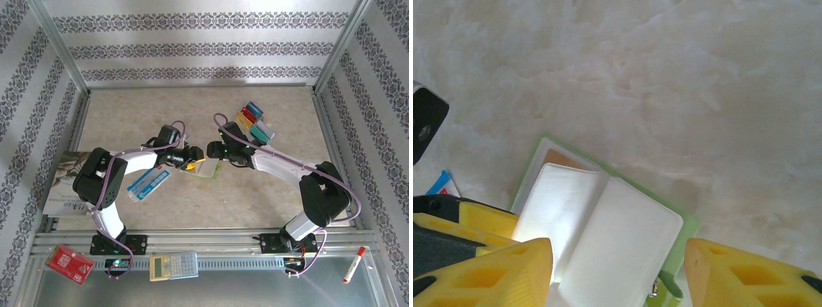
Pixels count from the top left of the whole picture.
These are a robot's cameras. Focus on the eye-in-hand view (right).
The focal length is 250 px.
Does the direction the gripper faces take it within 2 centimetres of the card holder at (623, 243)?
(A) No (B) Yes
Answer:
(A)
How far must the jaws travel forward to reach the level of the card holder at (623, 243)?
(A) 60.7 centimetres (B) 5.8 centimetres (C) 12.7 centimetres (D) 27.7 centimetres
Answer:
(B)
